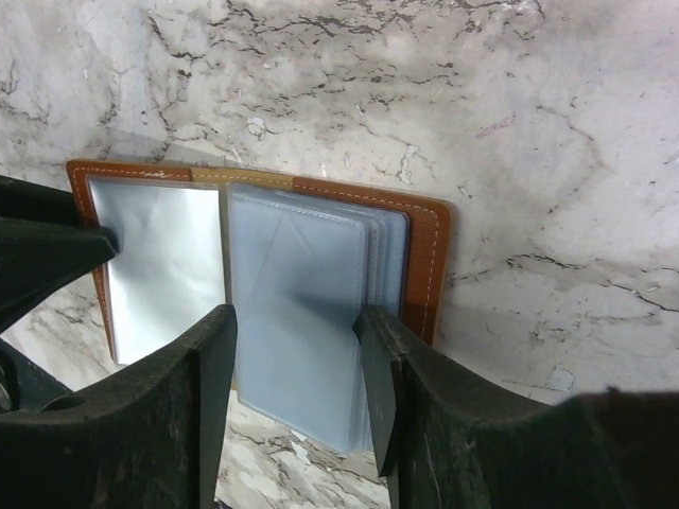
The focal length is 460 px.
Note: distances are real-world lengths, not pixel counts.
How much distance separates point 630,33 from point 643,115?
0.061 feet

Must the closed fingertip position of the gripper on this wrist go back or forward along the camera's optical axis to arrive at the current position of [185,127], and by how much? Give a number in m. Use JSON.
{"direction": "forward", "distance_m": 0.035}

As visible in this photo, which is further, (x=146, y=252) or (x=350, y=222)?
(x=146, y=252)

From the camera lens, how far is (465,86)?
12.7 centimetres

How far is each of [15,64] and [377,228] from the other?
0.216 meters

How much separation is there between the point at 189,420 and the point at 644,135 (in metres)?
0.122

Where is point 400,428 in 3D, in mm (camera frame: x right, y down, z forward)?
(12, 35, 92)

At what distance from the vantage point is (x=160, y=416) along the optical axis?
0.074m

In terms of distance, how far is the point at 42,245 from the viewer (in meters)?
0.170

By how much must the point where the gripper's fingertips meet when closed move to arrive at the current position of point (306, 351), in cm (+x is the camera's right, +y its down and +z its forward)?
(0.1, 1.6, 2.0)

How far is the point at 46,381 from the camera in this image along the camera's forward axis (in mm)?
339

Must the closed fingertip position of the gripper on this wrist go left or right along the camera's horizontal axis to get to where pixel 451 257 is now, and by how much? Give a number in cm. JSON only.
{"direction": "right", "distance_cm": 4.8}

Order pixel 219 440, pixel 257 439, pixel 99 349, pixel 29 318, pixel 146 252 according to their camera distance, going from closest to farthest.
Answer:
pixel 219 440 < pixel 146 252 < pixel 257 439 < pixel 99 349 < pixel 29 318

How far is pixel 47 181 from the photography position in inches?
9.73

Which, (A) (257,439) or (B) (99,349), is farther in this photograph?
(B) (99,349)

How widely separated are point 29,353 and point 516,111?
370 mm

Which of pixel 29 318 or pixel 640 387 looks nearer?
pixel 640 387

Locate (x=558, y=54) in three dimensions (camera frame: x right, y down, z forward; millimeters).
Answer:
(54, -49, 114)

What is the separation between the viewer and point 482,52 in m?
0.122

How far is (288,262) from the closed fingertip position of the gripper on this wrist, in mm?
21

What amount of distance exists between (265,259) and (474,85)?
8.8 cm

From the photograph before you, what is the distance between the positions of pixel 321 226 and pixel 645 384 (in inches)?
4.05

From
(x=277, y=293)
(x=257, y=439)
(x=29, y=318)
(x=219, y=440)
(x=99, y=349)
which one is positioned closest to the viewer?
(x=219, y=440)

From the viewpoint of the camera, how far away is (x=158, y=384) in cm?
8.1

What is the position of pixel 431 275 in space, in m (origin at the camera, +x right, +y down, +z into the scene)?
(0.029, 0.007, 0.147)

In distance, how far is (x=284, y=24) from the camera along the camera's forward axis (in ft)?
0.484

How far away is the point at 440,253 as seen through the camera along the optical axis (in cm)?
14.4
